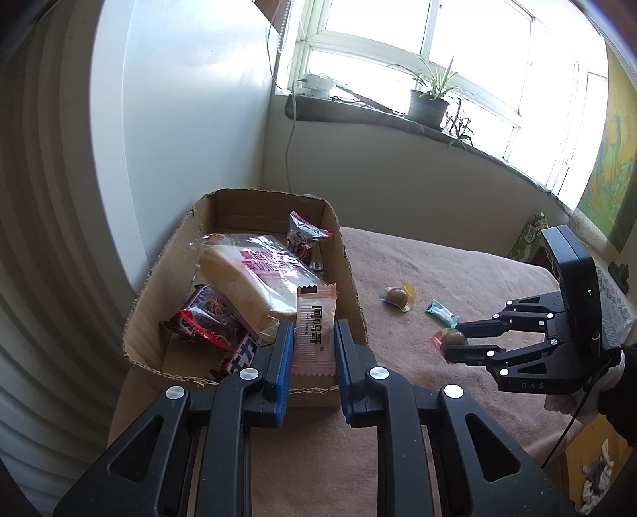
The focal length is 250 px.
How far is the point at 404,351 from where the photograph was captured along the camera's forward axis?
23.1cm

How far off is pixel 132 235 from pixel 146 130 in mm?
92

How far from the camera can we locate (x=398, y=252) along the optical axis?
0.37 meters

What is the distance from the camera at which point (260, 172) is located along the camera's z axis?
0.73 metres

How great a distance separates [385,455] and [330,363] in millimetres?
66

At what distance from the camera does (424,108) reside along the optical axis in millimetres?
621

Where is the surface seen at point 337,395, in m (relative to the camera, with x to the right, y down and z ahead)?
(0.015, 0.085, 0.141)

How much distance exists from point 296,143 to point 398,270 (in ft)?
1.76

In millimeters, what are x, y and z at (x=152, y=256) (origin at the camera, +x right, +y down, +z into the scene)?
(-163, -8, 209)

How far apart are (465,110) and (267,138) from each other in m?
1.41

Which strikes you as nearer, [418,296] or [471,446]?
[471,446]

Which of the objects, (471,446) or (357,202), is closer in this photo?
(471,446)

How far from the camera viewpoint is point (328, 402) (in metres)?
0.15

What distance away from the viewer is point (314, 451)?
145 millimetres

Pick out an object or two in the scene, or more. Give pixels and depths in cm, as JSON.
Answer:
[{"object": "pale pink snack packet", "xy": [315, 332], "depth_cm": 11.7}, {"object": "potted plant", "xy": [428, 103], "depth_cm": 60.4}, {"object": "cardboard box", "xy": [341, 276], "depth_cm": 23.7}]

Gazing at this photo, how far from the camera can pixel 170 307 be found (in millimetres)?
199

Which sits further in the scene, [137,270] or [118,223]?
[137,270]

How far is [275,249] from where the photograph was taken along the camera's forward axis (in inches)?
9.27
